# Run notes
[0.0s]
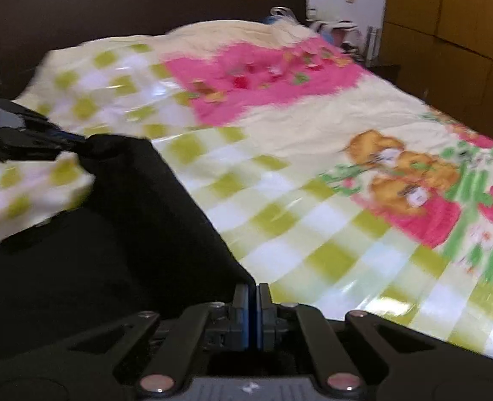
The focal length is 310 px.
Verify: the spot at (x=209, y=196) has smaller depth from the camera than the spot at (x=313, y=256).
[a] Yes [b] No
b

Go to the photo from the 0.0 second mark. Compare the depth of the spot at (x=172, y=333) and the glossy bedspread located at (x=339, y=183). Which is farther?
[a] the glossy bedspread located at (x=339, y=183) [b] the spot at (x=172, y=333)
a

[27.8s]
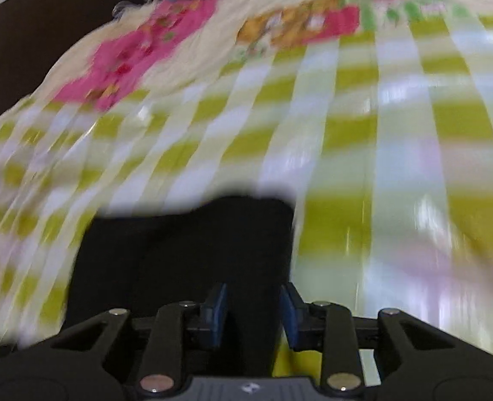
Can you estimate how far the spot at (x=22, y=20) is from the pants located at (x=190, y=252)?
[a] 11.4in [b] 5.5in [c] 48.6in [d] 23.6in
c

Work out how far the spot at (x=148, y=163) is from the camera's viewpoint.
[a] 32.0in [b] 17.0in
b

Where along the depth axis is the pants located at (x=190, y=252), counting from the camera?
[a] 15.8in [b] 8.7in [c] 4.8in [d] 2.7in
b

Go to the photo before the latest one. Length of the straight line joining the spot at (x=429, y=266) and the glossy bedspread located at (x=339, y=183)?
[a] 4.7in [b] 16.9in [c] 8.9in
c

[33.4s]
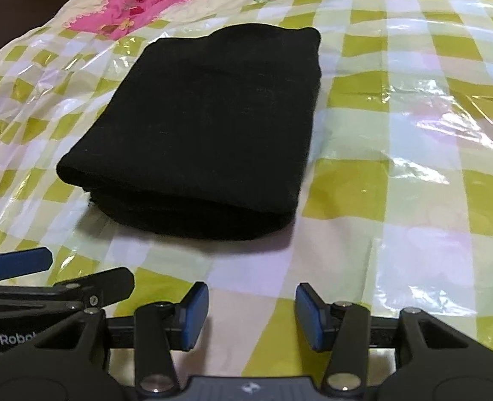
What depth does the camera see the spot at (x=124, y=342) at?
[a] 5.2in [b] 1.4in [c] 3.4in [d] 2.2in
c

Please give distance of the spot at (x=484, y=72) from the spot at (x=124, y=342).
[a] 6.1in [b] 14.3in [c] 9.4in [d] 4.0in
b

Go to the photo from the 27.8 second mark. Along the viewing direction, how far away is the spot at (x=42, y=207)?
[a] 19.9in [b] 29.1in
a

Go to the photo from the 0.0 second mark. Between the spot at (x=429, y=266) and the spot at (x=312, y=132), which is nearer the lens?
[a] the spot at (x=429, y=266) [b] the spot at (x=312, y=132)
a

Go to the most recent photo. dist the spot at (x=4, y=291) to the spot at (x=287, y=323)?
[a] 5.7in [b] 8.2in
a

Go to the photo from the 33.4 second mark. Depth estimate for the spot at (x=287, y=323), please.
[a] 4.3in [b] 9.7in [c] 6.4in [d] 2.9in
c

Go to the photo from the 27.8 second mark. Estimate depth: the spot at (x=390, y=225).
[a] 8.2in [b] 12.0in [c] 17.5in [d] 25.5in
a

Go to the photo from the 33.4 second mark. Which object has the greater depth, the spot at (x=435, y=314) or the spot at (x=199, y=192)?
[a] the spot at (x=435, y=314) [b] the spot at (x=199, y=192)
b

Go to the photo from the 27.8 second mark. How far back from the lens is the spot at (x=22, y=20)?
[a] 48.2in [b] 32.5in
b

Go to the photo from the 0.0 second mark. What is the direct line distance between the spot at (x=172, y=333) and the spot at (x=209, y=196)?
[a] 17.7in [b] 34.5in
a

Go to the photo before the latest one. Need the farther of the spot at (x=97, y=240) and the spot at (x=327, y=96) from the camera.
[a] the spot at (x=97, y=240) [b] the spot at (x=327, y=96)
b

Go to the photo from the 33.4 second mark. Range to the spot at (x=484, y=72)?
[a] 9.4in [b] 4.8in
a

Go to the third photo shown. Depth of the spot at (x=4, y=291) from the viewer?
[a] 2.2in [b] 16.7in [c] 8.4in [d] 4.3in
d

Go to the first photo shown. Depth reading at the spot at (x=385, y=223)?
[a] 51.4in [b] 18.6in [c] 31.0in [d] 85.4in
b

